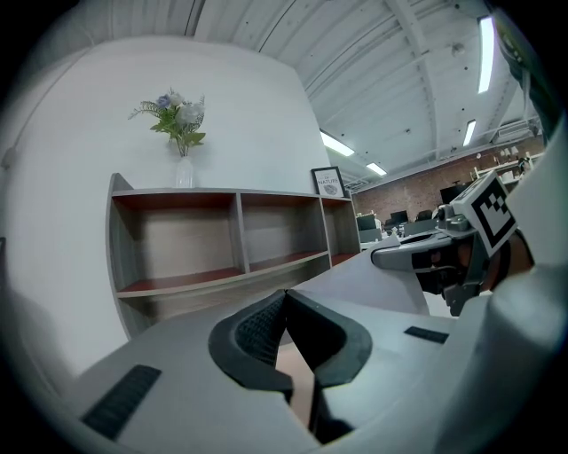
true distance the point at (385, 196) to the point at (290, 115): 561.5 cm
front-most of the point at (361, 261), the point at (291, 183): The point at (361, 261)
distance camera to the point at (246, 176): 47.8 cm
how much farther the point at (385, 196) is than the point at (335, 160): 135.2 cm
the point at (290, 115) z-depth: 68.2 cm
